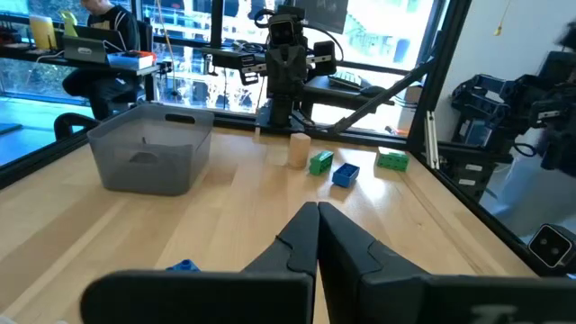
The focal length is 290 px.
Q1. Euclidean distance, fingertips → the grey bin seen at (130, 148) in cm? Digits only.
A1. 38.3

